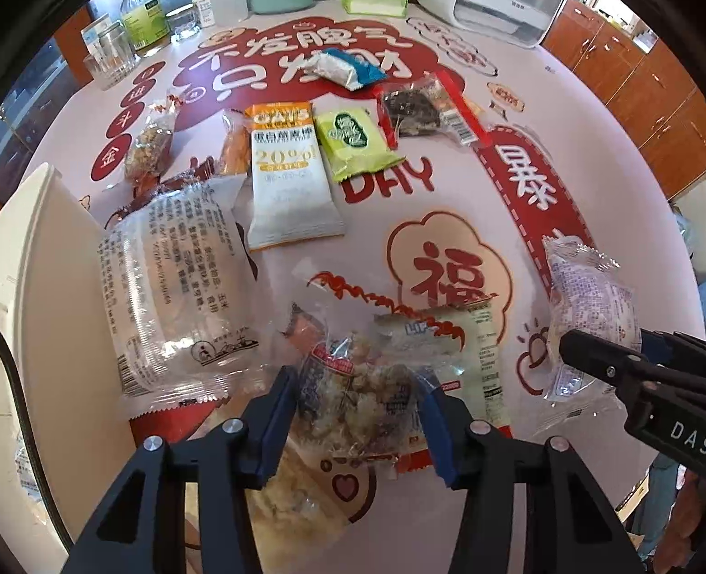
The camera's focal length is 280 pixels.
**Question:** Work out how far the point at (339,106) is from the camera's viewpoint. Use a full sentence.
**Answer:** The camera is separated from the point at (339,106) by 20.1 cm.

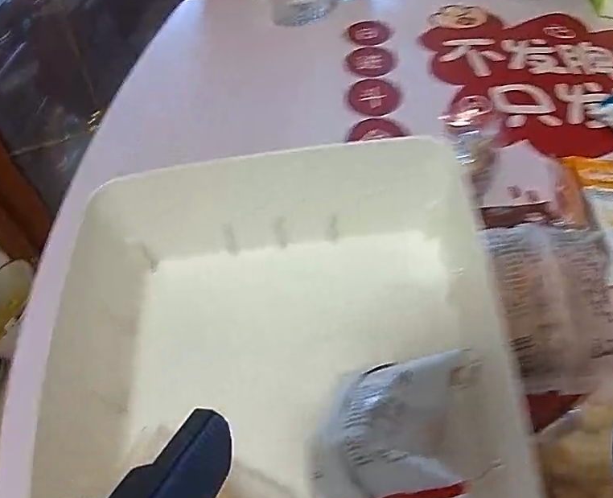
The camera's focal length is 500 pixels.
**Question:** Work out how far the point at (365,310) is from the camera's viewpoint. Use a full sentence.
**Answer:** The camera is separated from the point at (365,310) by 32.5 cm.

